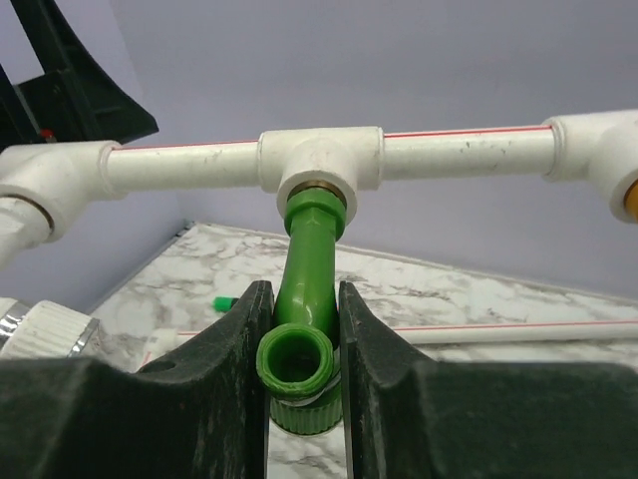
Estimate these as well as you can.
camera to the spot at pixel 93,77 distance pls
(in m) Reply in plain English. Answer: The z-distance from the camera to the spot at pixel 93,77 is 0.253 meters.
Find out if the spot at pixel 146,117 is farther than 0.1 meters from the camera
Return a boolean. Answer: True
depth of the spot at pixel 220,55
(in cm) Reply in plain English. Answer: The range from the camera to the spot at pixel 220,55 is 66.1 centimeters.
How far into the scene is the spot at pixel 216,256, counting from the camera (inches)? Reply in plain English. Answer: The spot at pixel 216,256 has a depth from the camera of 31.1 inches.
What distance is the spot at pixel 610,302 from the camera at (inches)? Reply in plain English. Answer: The distance from the camera to the spot at pixel 610,302 is 24.0 inches.
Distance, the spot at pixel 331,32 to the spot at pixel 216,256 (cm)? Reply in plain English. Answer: Straight-line distance, the spot at pixel 331,32 to the spot at pixel 216,256: 46.3 centimeters.
